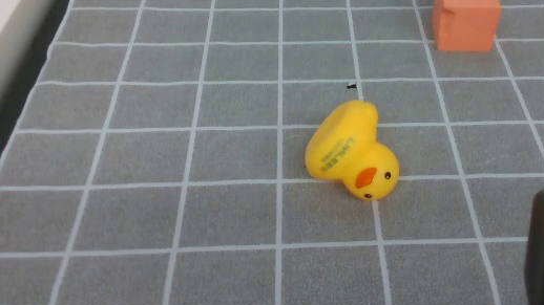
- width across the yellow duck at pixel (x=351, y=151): 4.7 centimetres
